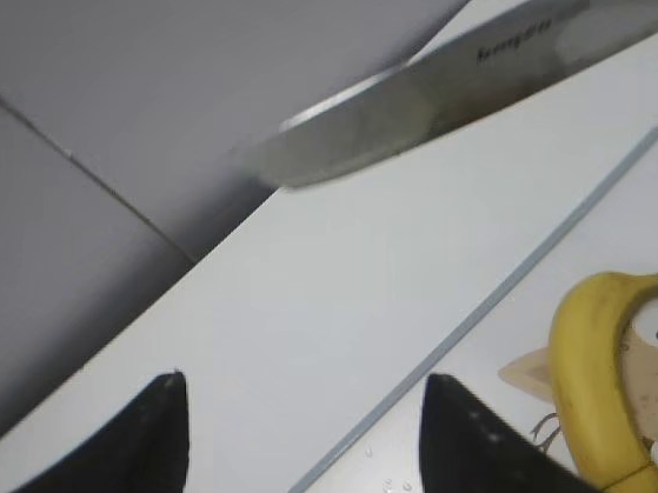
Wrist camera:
Align with the banana: left or right? Tell me briefly.
The banana is positioned to the gripper's right.
Camera-to-banana range? Tell me briefly.
The banana appears at a camera distance of 33.1cm.
